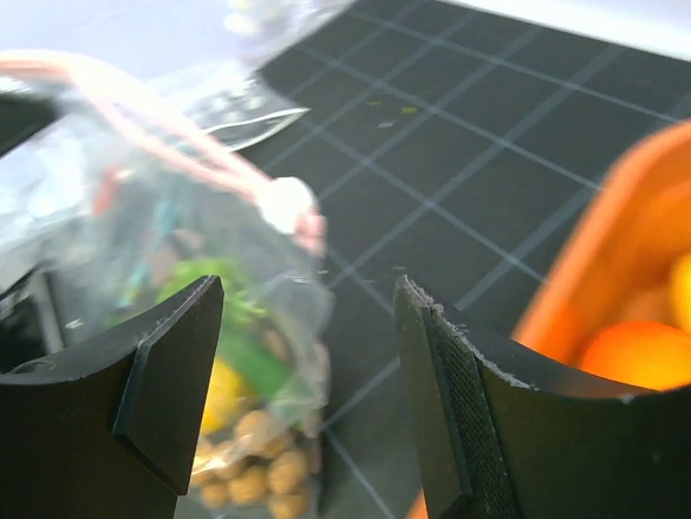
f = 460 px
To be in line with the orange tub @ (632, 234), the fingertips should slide 18.0 cm right.
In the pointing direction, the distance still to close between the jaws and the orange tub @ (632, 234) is 8.3 cm.
